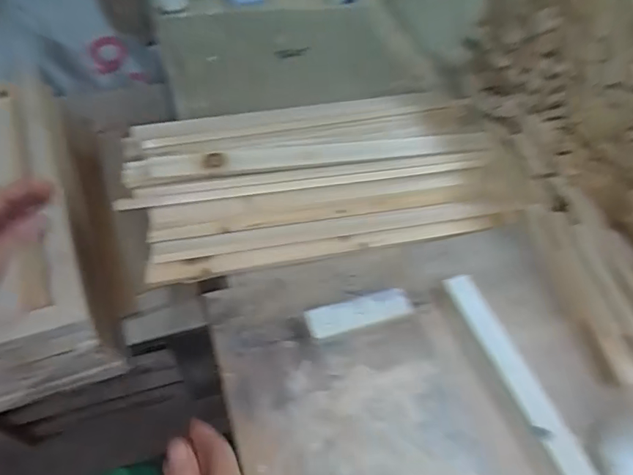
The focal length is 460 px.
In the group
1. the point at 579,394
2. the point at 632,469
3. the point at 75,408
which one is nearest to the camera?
the point at 632,469

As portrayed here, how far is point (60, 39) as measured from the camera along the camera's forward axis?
105.5 centimetres

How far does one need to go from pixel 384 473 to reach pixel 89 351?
0.38 m

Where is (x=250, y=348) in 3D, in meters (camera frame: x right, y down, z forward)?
(-0.063, 0.107, 0.441)

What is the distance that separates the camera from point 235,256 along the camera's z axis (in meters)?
0.49

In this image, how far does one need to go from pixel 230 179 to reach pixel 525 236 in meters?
0.35

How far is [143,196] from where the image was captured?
0.50m

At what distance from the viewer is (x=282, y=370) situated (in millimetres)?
430

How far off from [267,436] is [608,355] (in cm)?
35.9

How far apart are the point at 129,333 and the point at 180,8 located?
1.829 feet

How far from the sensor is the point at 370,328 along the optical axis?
461 millimetres

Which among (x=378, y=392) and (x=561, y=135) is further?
(x=561, y=135)

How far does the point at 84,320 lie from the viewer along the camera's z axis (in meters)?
0.50

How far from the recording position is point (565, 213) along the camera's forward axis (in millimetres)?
551

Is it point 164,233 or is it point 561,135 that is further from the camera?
point 561,135

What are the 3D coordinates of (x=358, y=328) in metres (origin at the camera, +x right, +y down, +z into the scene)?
(0.042, 0.091, 0.460)

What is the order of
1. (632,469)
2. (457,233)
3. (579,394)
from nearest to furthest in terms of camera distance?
(632,469), (579,394), (457,233)

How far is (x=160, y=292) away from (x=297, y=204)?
31.0 centimetres

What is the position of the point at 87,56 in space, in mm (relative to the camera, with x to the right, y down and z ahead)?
(-535, -424, 1075)

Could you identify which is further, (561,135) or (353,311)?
(561,135)

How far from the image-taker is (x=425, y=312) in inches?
18.91

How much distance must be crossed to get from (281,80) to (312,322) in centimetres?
57.5

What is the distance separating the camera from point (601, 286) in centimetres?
49.6
